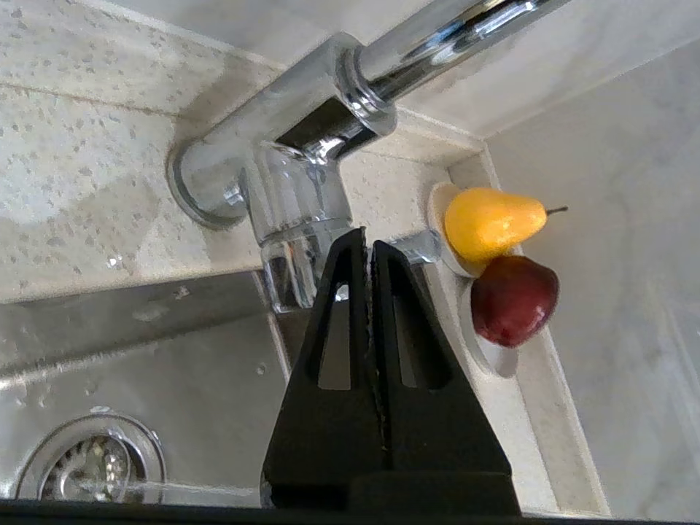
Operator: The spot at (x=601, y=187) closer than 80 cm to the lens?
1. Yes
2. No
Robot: 1
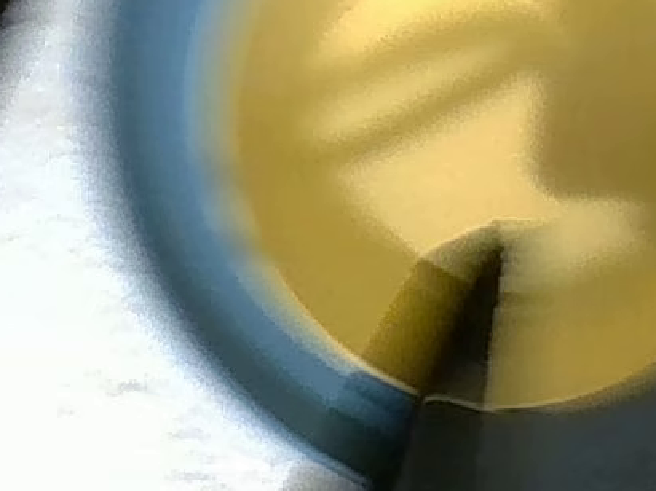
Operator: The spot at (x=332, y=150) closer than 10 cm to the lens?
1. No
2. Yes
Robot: 1
